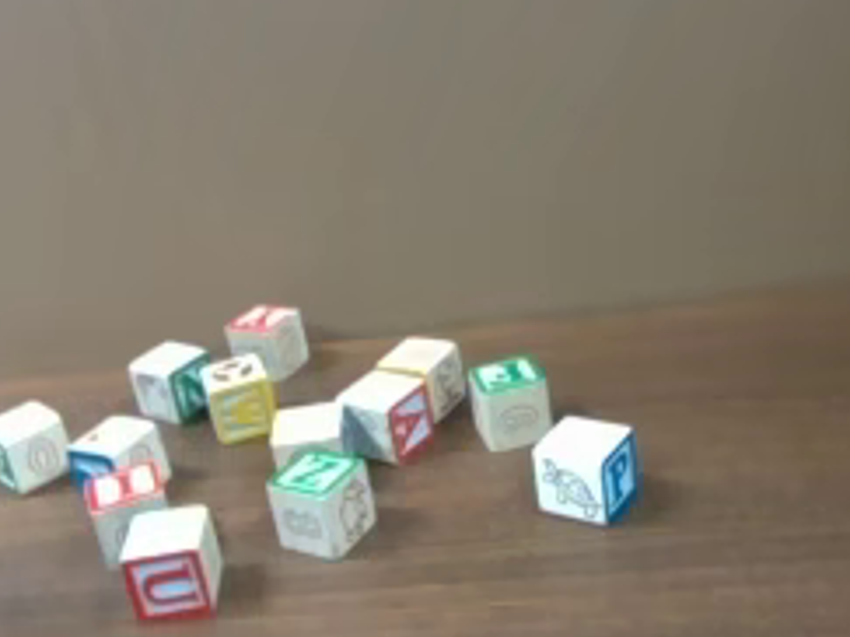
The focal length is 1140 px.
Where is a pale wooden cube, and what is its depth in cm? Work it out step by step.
Pixel: (323, 491)
Endpoints: (311, 452), (333, 559)
Size in the image = √((333 − 311)² + (559 − 452)²) = 109 px
Actual size ≈ 4.3 cm
Depth = focal length × actual size / size in the image = 1140 × 4.3 / 109 = 45.0 cm
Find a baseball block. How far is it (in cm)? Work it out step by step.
Pixel: (176, 565)
Endpoints: (164, 509), (177, 616)
Size in the image = √((177 − 164)² + (616 − 509)²) = 108 px
Actual size ≈ 4.1 cm
Depth = focal length × actual size / size in the image = 1140 × 4.1 / 108 = 43.3 cm
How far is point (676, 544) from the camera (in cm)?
43.1
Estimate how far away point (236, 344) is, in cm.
60.4
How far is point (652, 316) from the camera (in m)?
0.620
